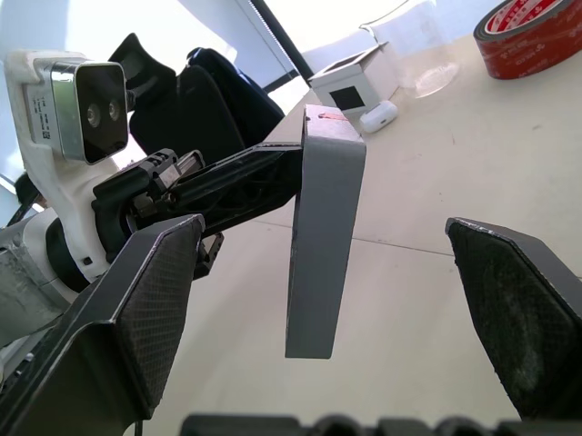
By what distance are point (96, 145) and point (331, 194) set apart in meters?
0.11

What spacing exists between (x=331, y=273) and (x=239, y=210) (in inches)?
2.39

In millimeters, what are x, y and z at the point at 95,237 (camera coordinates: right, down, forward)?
(-85, 9, 155)

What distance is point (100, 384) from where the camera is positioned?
61mm

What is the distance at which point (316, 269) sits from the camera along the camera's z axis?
0.366 ft

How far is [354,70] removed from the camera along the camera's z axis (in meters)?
0.53

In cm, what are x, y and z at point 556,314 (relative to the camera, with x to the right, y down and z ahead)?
(4.6, 1.7, 6.0)

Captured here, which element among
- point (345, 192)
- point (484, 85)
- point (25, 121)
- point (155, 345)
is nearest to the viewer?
point (155, 345)

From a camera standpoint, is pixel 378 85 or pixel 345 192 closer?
pixel 345 192

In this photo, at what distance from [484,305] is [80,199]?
15.8 centimetres

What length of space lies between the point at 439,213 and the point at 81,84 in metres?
0.29

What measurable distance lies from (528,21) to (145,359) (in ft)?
1.65

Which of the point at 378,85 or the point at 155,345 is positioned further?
the point at 378,85

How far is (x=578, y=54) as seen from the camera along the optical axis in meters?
0.36

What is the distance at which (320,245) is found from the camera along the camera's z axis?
109 millimetres

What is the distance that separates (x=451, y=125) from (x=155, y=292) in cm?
42.6

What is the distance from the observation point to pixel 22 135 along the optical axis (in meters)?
0.14

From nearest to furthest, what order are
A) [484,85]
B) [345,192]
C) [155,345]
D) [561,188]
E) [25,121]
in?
[155,345] → [345,192] → [25,121] → [561,188] → [484,85]

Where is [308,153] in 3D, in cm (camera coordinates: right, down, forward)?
(0.5, -1.8, 10.2)

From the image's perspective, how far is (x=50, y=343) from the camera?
57mm

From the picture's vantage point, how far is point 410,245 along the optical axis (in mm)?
316

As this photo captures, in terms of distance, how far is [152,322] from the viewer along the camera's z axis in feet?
0.23

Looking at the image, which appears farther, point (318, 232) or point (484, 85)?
point (484, 85)
